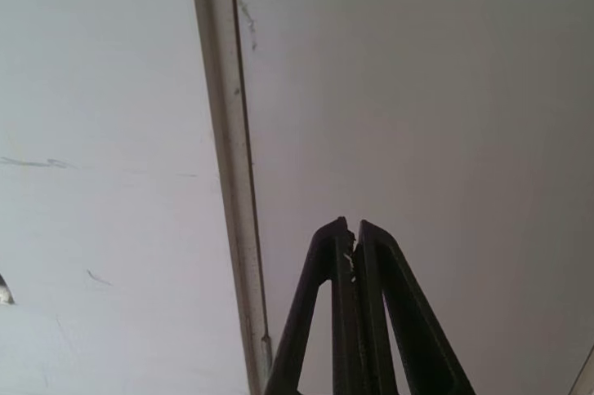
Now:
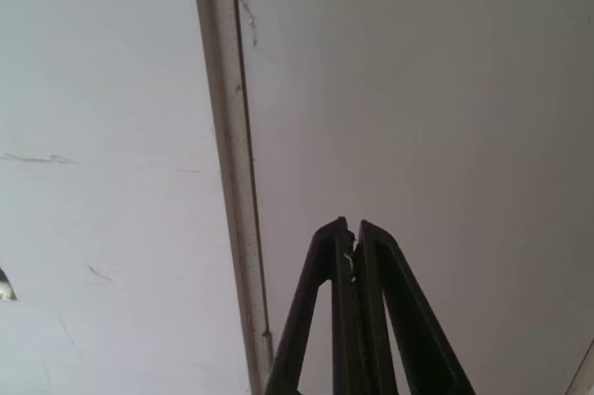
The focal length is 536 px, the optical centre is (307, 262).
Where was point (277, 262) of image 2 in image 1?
[276, 267]
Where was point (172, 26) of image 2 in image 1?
[170, 30]
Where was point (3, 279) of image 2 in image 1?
[1, 283]
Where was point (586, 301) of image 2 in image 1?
[586, 306]
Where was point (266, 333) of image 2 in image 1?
[266, 337]
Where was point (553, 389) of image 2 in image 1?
[554, 394]
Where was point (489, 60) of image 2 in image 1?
[489, 65]
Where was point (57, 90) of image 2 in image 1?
[55, 95]
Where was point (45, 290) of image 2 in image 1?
[43, 294]
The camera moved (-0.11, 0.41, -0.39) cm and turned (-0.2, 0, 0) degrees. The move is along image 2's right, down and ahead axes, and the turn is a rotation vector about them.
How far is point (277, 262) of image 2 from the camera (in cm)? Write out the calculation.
In image 1: (276, 267)
Lens distortion: small
Corrected for the turn = (276, 267) rotated by (0.2, 0, 0) degrees = (276, 265)
Parallax in y = 265 - 262 = 3 px, too small to triangulate
Depth by eye ≈ 79.2 cm
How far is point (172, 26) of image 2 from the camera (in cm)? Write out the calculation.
In image 1: (170, 30)
Lens distortion: small
Corrected for the turn = (170, 30) rotated by (0.2, 0, 0) degrees = (170, 28)
Parallax in x = 170 - 172 = -2 px, too small to triangulate
Depth by eye ≈ 55.7 cm
